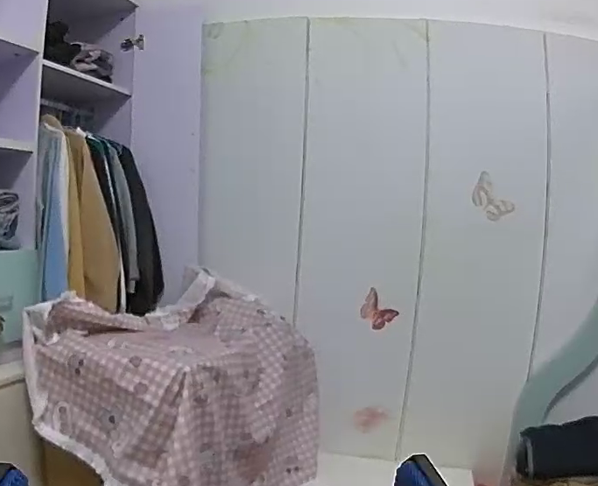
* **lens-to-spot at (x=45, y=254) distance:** 1.38 meters
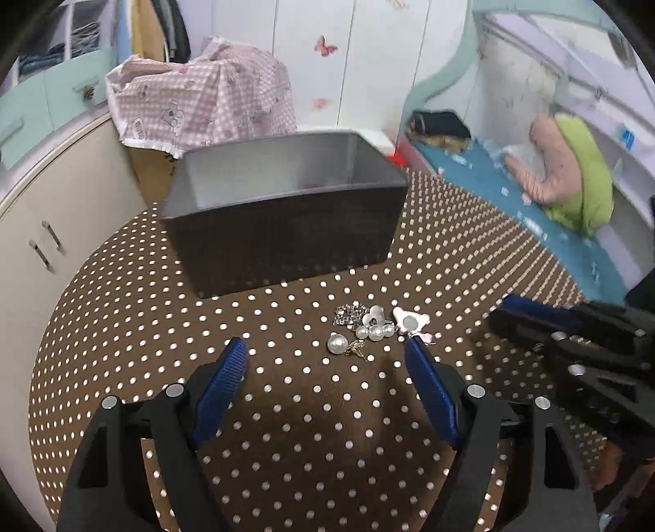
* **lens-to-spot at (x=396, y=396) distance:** 0.13 meters
